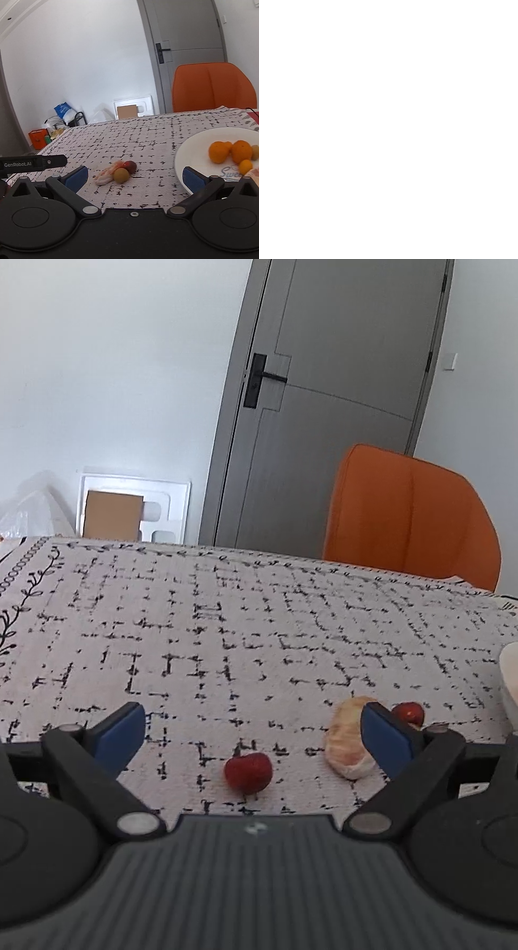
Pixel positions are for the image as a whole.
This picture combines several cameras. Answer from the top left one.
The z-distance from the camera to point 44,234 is 37 mm.
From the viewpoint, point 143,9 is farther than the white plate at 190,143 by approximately 995 mm.
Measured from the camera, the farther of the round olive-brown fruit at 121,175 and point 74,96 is point 74,96.
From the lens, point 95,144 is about 411 mm away.
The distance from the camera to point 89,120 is 2011 mm.
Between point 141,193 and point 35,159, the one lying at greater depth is point 141,193.
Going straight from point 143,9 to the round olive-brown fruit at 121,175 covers 1731 mm.
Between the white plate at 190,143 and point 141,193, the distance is 124 mm.
